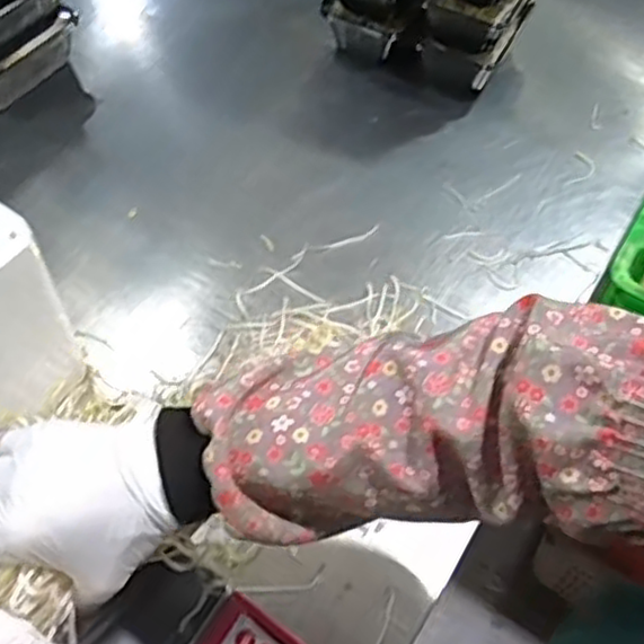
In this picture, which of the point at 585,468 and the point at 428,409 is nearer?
the point at 585,468

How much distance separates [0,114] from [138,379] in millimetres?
421

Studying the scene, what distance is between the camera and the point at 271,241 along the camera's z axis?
2.815ft

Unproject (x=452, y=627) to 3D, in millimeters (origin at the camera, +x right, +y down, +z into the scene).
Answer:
(234, 540, 1435)

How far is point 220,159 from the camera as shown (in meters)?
0.927

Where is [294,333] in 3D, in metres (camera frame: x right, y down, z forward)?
(-0.027, 0.010, 0.790)

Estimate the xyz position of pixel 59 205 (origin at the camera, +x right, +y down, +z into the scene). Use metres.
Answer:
(-0.292, -0.130, 0.863)

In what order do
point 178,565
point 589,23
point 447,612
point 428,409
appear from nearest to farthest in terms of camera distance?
point 428,409 → point 178,565 → point 589,23 → point 447,612

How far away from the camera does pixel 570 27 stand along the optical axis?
1.332 meters

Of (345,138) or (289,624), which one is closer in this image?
(289,624)

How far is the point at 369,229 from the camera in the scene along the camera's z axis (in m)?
0.859

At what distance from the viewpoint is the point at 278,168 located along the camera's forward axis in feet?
3.064

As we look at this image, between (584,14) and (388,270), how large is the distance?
0.752 meters

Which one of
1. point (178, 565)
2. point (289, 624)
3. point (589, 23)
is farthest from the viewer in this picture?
point (589, 23)

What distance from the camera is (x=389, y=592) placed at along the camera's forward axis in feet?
2.115

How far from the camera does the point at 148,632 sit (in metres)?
0.534

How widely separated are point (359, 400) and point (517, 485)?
91mm

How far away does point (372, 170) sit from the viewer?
90.3cm

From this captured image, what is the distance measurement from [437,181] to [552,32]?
644 mm

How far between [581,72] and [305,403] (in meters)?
1.212

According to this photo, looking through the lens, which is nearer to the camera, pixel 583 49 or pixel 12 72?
pixel 12 72

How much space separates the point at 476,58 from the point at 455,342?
63.4 centimetres

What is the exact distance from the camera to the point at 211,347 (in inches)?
30.89
